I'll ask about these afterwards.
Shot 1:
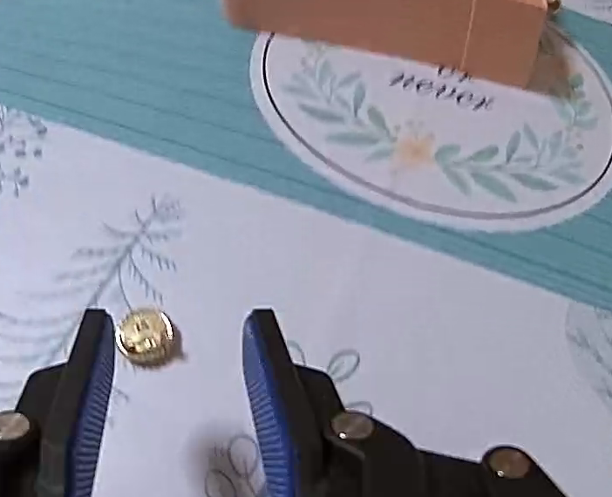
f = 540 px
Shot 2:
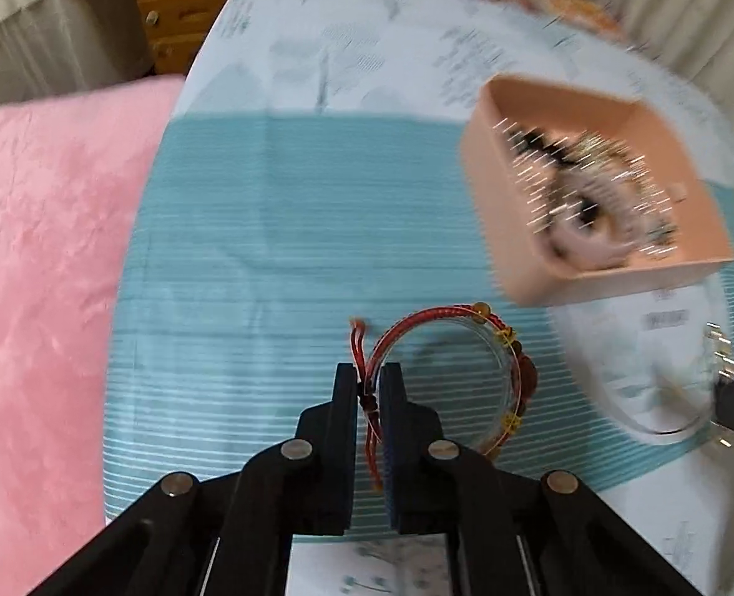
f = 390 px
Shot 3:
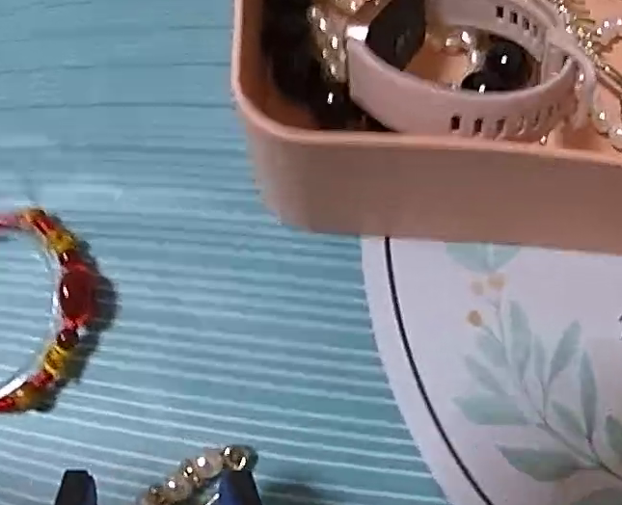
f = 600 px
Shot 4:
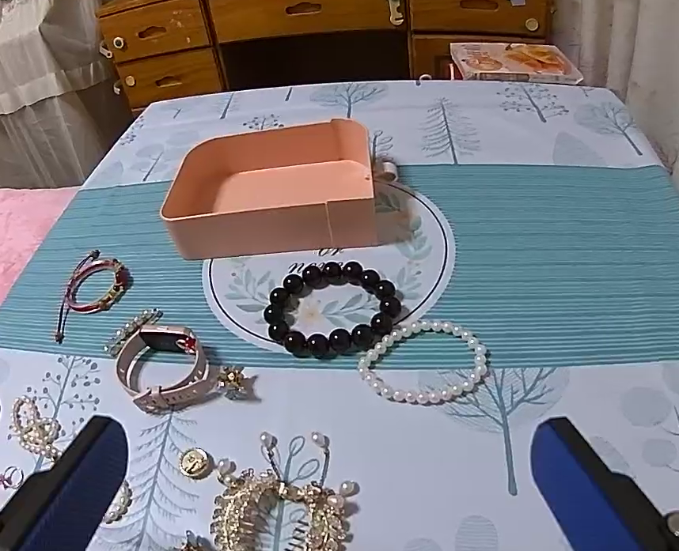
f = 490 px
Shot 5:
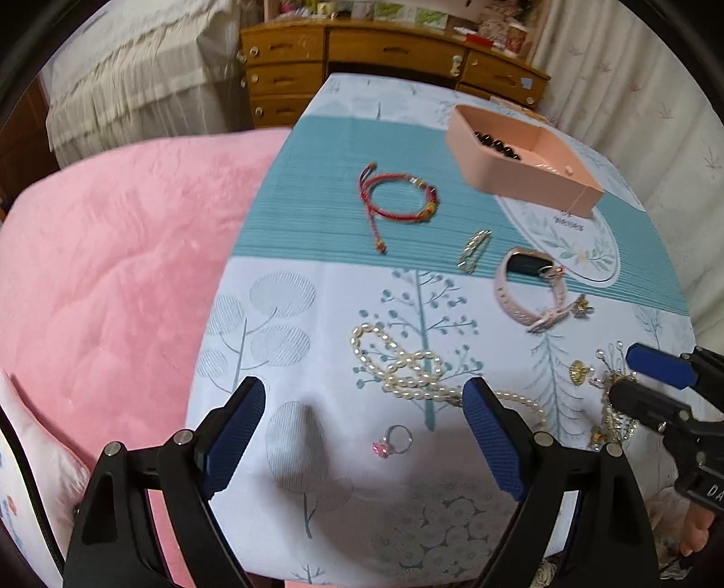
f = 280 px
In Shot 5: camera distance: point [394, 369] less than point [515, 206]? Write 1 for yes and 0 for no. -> 1
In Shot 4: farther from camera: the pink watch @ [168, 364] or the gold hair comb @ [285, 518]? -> The pink watch.
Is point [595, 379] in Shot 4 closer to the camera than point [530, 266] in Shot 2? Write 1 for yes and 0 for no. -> 0
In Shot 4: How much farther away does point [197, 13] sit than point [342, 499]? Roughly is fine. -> About 81 cm.
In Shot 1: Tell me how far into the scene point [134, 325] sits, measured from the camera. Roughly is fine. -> About 17 cm.
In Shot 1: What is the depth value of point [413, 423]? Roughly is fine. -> About 16 cm.
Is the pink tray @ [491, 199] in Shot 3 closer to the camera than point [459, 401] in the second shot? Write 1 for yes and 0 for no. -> 1
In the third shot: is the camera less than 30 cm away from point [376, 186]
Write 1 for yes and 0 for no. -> 1
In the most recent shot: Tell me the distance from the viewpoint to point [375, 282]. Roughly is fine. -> About 19 cm.
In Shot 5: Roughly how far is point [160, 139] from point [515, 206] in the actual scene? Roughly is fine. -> About 77 cm.
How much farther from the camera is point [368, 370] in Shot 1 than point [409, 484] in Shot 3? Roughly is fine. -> 3 cm.
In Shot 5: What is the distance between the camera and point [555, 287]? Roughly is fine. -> About 19 cm.
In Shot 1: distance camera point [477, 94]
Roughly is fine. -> About 25 cm.
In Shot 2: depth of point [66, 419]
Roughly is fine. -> About 25 cm.
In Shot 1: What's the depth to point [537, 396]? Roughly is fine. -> About 16 cm.
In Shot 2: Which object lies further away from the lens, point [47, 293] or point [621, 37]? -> Point [621, 37].
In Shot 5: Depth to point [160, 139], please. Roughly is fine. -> About 47 cm.
